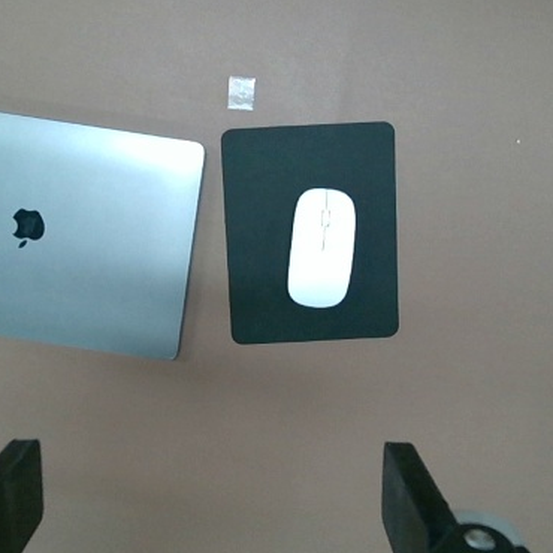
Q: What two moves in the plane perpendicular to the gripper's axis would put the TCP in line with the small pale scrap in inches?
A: 0.0 inches right; 6.6 inches up
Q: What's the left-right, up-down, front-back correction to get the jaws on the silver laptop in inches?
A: 7.6 inches left; 1.4 inches up; 15.1 inches forward
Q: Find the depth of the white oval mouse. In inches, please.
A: 21.8 inches
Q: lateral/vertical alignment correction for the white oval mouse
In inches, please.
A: 3.1 inches right; 1.4 inches up
